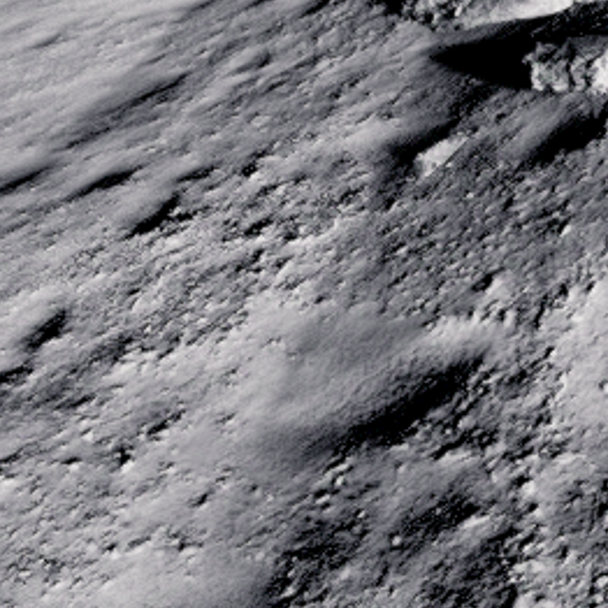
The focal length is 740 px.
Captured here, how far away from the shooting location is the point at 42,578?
3.93 metres

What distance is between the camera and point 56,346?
5411 millimetres

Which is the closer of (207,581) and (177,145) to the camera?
(207,581)

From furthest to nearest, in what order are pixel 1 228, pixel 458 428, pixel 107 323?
pixel 1 228
pixel 107 323
pixel 458 428

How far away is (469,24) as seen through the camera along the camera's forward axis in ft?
23.6

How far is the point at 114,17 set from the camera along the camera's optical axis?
1094 cm

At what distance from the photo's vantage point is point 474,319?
4285mm

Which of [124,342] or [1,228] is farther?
[1,228]

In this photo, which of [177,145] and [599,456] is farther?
[177,145]

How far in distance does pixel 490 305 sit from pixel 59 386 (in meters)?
2.90

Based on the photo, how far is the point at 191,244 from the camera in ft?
19.4

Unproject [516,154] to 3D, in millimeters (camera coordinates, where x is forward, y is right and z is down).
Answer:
(5329, 1557, -1080)

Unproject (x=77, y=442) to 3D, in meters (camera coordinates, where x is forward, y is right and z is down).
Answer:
(4.66, -1.37, 0.86)

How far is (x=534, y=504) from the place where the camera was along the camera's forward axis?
3.42 m

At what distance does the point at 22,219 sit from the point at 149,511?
12.5 feet

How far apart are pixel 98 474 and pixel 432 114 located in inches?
156

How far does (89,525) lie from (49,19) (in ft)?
31.1

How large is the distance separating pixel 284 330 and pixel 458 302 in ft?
3.91

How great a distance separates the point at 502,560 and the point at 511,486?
1.35ft

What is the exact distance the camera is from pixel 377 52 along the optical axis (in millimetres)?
7586

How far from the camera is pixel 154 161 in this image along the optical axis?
7146 millimetres

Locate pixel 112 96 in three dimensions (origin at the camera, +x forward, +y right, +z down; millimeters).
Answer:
(8884, -2172, -2379)

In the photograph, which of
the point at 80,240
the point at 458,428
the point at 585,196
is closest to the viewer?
the point at 458,428
